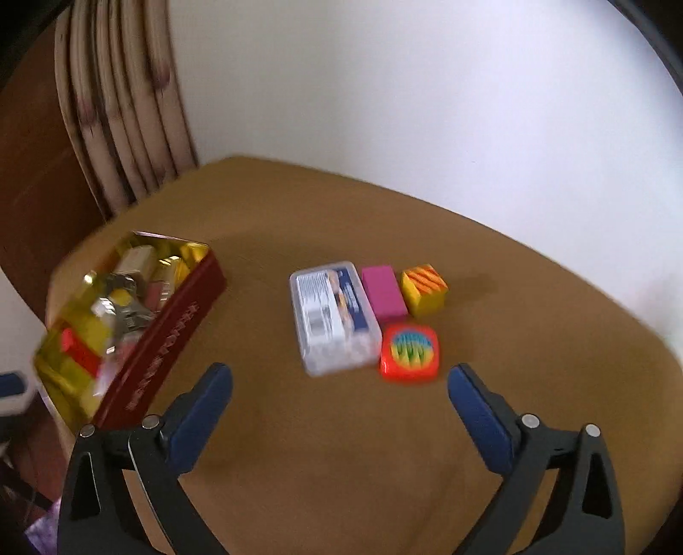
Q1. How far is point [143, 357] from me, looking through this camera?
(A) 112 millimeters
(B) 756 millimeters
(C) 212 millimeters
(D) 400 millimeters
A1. C

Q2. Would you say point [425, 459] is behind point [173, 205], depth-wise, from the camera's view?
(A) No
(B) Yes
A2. A

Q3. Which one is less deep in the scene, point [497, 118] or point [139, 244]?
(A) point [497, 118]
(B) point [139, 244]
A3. A

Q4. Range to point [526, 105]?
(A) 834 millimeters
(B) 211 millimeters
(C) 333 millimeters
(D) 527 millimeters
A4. B

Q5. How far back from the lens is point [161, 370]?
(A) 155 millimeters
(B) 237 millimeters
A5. B

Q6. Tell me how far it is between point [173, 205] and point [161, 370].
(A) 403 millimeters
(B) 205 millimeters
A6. A

